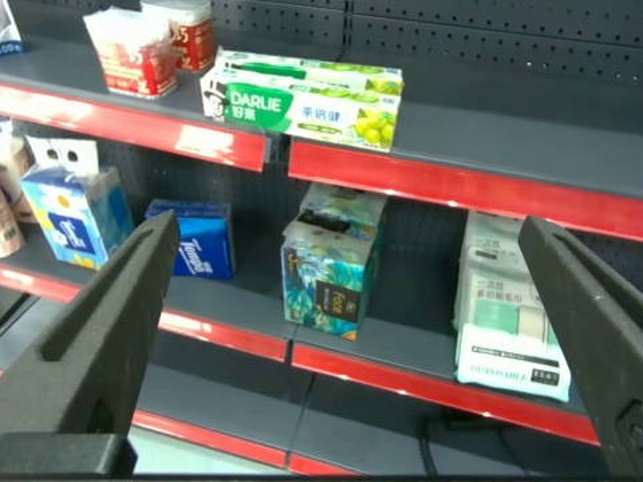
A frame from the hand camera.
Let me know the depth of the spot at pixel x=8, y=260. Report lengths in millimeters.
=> Estimated at 908 mm.
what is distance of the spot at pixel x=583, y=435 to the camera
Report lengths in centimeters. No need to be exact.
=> The spot at pixel x=583, y=435 sits about 69 cm away.
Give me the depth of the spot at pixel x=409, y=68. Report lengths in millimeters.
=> Close to 660 mm.
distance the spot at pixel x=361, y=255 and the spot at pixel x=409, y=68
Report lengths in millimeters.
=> About 286 mm, straight-line.
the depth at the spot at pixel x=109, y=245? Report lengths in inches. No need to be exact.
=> The depth is 33 in.
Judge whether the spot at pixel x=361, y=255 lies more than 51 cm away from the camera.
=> yes
